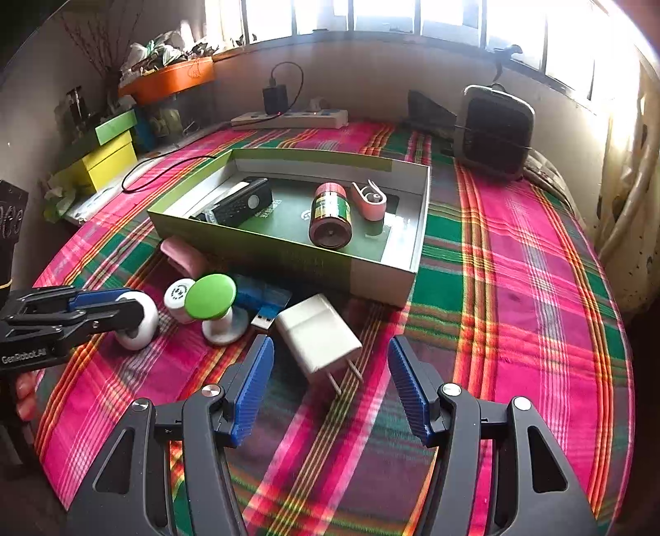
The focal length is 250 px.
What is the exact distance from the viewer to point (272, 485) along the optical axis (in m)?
0.091

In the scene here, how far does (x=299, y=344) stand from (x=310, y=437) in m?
0.050

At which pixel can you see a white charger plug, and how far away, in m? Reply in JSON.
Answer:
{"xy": [318, 336], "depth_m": 0.128}

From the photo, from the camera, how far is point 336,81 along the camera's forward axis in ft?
1.444

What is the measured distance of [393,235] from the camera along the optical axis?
0.204 metres

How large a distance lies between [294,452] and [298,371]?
46mm

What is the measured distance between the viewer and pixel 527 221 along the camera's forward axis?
8.99 inches

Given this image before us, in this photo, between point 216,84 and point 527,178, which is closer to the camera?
point 527,178

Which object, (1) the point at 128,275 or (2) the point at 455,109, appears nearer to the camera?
(1) the point at 128,275

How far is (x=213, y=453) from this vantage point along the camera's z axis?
48mm

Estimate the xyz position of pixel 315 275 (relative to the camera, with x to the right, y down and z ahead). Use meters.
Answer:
(-0.008, -0.001, 0.165)

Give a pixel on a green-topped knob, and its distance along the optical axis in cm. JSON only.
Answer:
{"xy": [210, 297], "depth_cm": 13.3}

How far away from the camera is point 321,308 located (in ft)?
0.455

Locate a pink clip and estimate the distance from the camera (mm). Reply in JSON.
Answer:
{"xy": [371, 200], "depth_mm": 224}

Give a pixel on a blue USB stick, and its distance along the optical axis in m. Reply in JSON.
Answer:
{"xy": [260, 299], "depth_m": 0.151}

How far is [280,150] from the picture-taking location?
26.3cm

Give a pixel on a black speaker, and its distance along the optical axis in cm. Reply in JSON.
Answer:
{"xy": [493, 130], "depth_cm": 25.1}

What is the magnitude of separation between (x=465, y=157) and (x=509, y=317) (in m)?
0.265

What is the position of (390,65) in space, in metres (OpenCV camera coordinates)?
(0.127, -0.435, 0.375)

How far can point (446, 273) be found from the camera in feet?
0.580

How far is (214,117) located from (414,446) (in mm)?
821

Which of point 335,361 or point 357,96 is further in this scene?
point 357,96

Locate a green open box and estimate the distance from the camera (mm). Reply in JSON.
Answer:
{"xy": [371, 272], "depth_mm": 145}
